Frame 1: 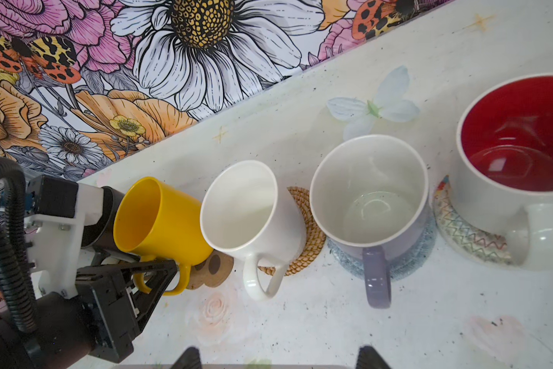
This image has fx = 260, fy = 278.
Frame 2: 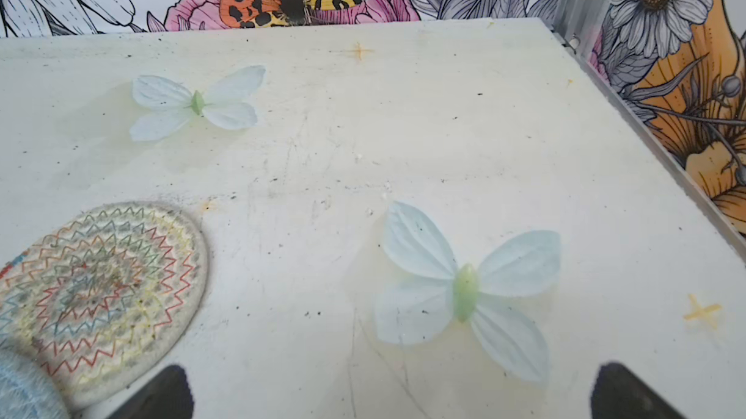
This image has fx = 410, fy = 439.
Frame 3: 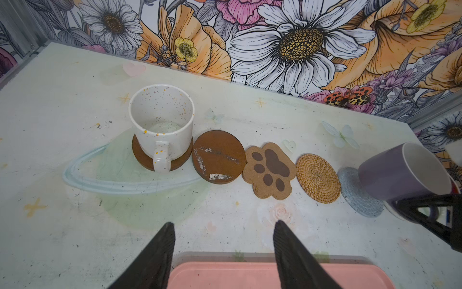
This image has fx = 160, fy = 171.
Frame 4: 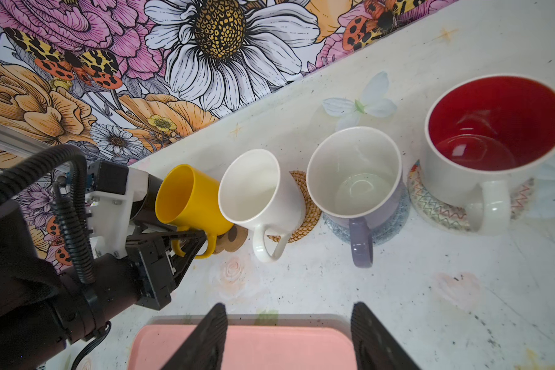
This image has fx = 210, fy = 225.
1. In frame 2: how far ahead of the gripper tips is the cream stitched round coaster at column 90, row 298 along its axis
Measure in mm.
89
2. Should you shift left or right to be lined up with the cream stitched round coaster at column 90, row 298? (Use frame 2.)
left
